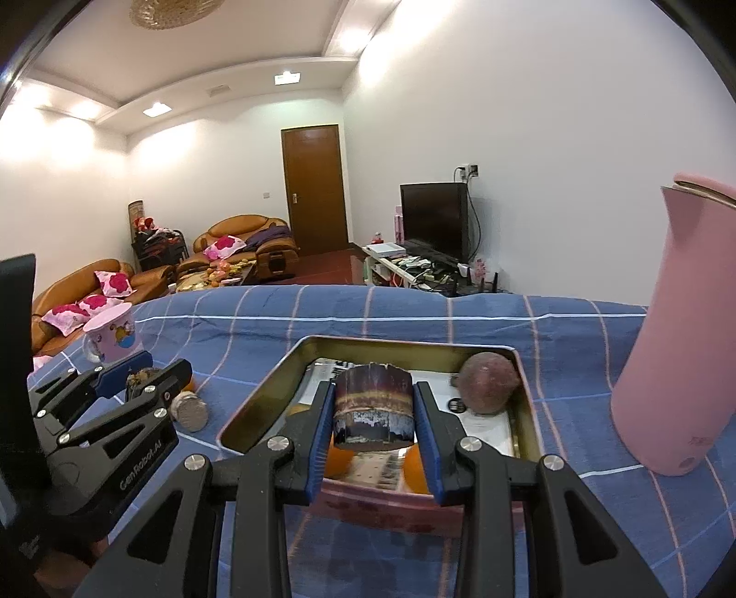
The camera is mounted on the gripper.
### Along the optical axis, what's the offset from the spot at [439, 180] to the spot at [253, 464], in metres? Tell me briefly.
Just about -1.71 m.

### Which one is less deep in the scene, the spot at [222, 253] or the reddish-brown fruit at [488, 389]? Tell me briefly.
The reddish-brown fruit at [488, 389] is in front.

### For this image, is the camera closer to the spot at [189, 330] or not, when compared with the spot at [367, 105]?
Yes

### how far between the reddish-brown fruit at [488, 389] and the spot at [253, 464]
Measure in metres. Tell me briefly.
Around 0.18 m.

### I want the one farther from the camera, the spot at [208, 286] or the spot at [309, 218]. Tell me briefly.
The farther one is the spot at [309, 218].

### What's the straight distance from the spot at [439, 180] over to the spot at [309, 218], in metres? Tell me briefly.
Around 2.84 m.

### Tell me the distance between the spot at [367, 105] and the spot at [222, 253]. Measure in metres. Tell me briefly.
Straight line: 2.51 m.

